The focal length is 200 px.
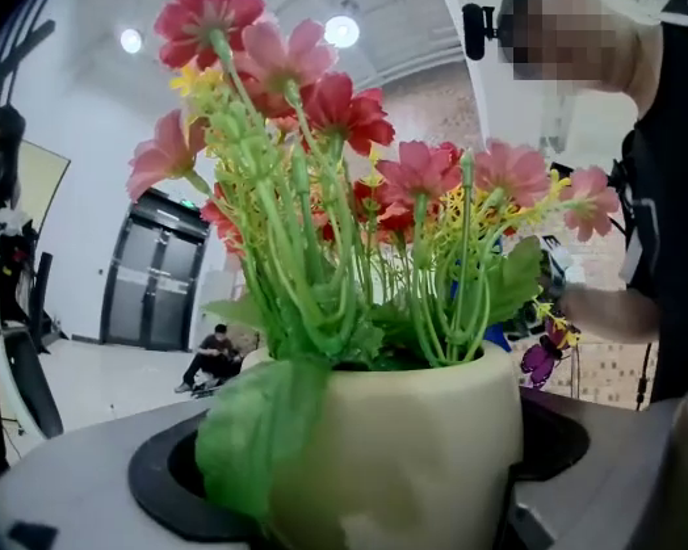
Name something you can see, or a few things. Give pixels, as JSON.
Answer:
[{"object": "cream flower pot", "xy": [407, 462]}]

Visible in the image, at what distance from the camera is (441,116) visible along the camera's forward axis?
200.5cm

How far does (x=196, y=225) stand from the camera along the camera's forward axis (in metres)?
4.18

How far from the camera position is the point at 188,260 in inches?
159.26

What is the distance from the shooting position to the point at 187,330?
3.84 metres

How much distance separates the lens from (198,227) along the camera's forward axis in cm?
422.9

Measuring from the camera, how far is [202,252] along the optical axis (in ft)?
14.07
